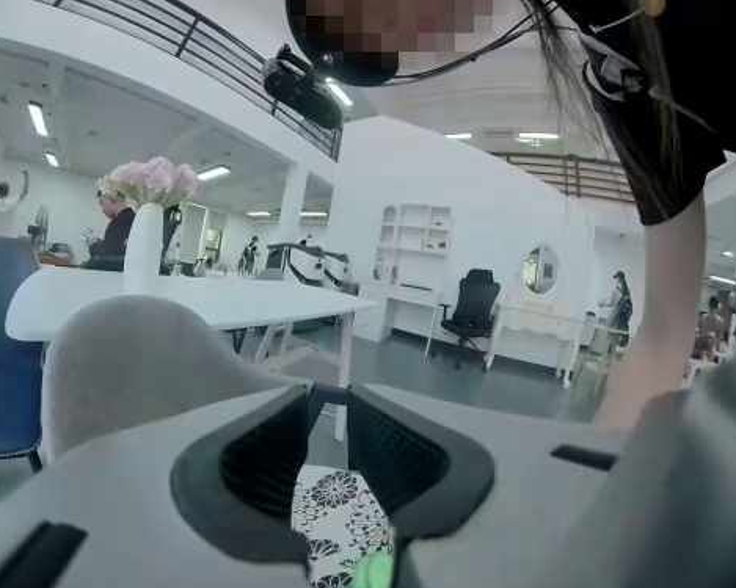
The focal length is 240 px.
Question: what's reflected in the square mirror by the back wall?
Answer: the mirror is oval, not square

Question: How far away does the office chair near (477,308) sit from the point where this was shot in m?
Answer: Looks like 2.77 meters.

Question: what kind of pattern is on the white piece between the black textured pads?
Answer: a black floral pattern

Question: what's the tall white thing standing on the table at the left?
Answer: a vase

